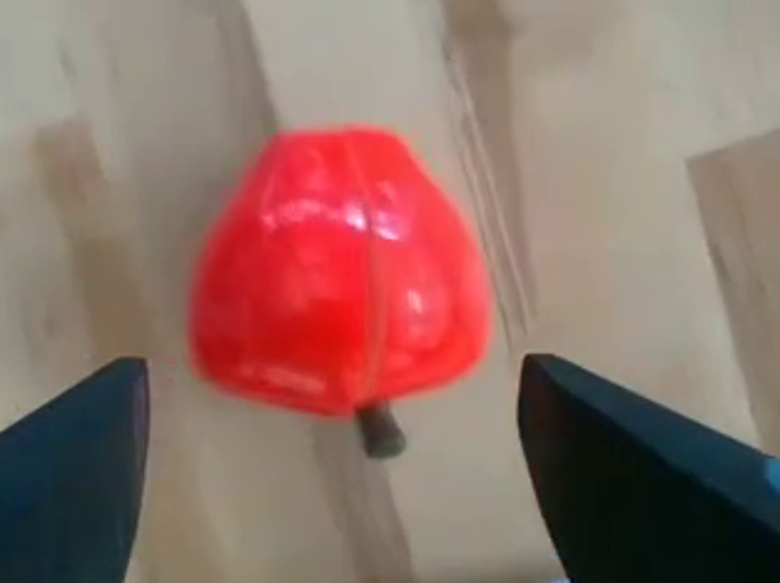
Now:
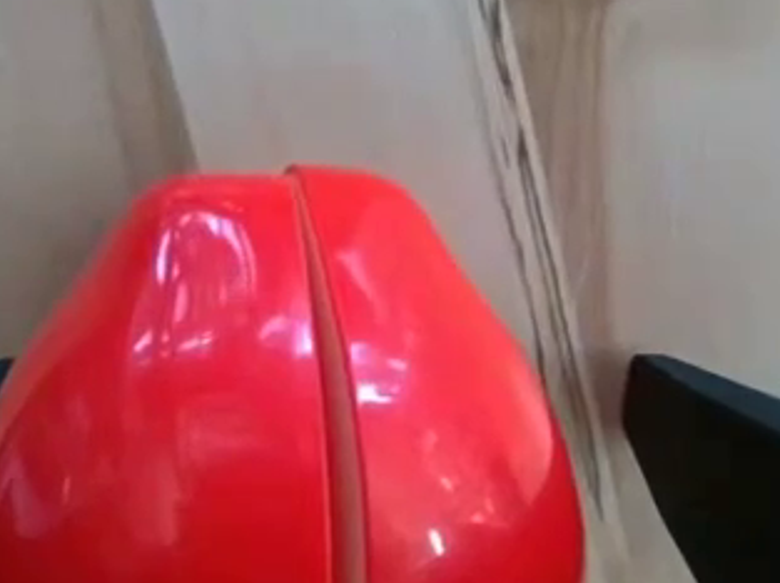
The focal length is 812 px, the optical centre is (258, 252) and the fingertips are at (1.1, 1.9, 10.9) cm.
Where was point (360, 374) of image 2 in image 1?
[383, 226]
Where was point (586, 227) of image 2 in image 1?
[506, 166]
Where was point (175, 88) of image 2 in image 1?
[270, 91]
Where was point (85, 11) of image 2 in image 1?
[219, 53]
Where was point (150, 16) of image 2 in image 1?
[255, 53]
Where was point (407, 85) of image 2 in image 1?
[400, 87]
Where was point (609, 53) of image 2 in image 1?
[513, 64]
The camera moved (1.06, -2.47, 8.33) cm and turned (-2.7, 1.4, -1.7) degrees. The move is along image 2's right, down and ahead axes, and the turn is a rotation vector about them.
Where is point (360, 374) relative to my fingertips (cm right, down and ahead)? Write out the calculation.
Match in image 1: (383, 226)
Lens distortion: small
With the camera's turn undone = (383, 226) rotated by (2.7, -1.4, 1.7) degrees = (364, 191)
Shift in y = 191 - 374 = -183 px
Pixels from centre = 191 - 252 = -61 px
Depth = (focal length · move down - pixels from centre · move ahead) / shift = (812 · (-2.47) - (-61) · 8.33) / (-183) = (-2005.64 - (-508.13)) / (-183) = -1497.51 / (-183) = 8.2 cm
Right of the camera = (x - centre x) · depth / focal length = (360 - 258) · 8.2 / 812 = 1.0 cm
Down from the camera = (y - centre y) · depth / focal length = (374 - 252) · 8.2 / 812 = 1.2 cm
From the fingertips = (right, down, depth) - fingertips = (1.0, 1.2, 8.2) - (1.1, 1.9, 10.9) = (-0.1, -0.7, -2.7) cm
Between the fingers? maybe
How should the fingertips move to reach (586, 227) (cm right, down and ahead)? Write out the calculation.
Match in image 1: (506, 166)
Lens distortion: small
With the camera's turn undone = (506, 166) rotated by (2.7, -1.4, 1.7) degrees = (489, 135)
Shift in x = 489 - 586 = -97 px
Pixels from centre = 489 - 258 = 231 px
Depth = (focal length · move right - pixels from centre · move ahead) / shift = (812 · 1.06 - 231 · 8.33) / (-97) = (860.72 - 1924.23) / (-97) = -1063.51 / (-97) = 11.0 cm
Right of the camera = (x - centre x) · depth / focal length = (586 - 258) · 11.0 / 812 = 4.4 cm
Down from the camera = (y - centre y) · depth / focal length = (227 - 252) · 11.0 / 812 = -0.3 cm
From the fingertips = (right, down, depth) - fingertips = (4.4, -0.3, 11.0) - (1.1, 1.9, 10.9) = (3.3, -2.2, 0.1) cm
Between the fingers? no
